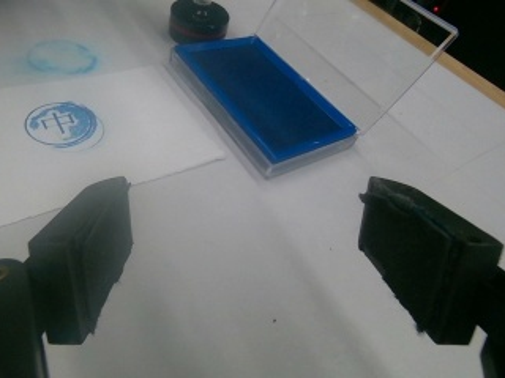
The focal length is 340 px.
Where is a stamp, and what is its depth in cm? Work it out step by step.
Pixel: (62, 125)
Edges: (26, 126), (101, 126)
Size in pixels = 101 - 26 = 75 px
True size ~ 4.4 cm
Distance from the camera = focal length * true size / size in pixels = 340 * 4.4 / 75 = 19.9 cm
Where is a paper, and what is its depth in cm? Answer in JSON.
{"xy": [38, 139], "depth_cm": 20.4}
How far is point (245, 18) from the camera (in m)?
0.36
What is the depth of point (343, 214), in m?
0.22
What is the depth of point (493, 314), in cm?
6.4
